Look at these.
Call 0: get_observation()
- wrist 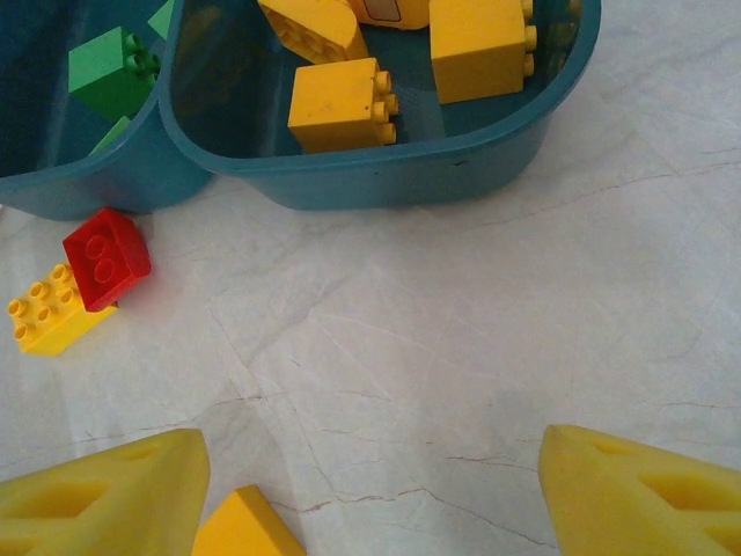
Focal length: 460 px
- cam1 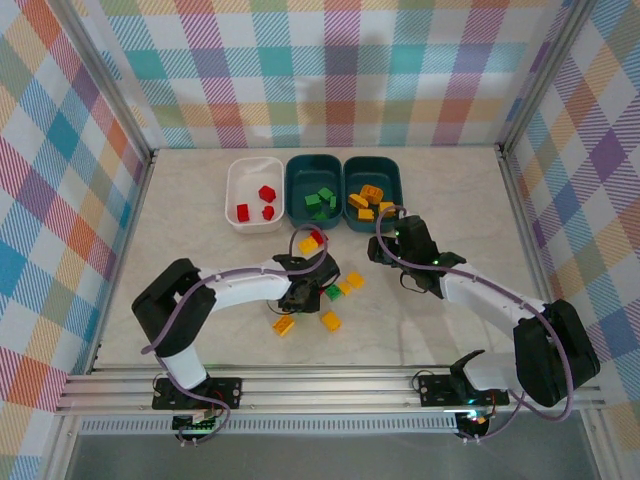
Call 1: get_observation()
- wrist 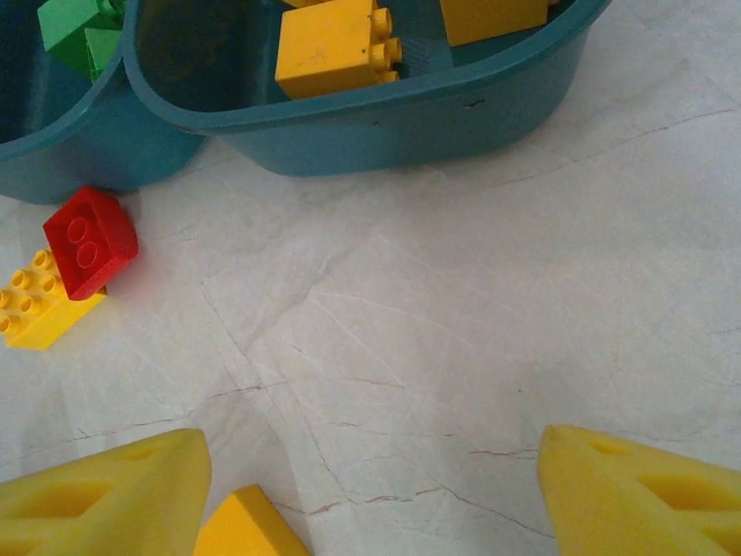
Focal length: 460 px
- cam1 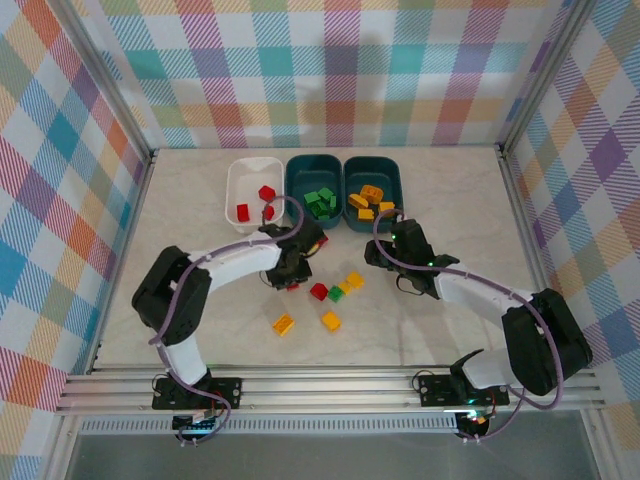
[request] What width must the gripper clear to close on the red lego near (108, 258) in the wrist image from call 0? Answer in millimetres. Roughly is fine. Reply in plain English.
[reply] The estimated width of the red lego near (108, 258) in the wrist image from call 0 is 40 mm.
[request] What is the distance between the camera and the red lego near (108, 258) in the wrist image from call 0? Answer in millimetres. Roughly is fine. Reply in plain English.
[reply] The red lego near (108, 258) in the wrist image from call 0 has a depth from the camera of 232 mm.
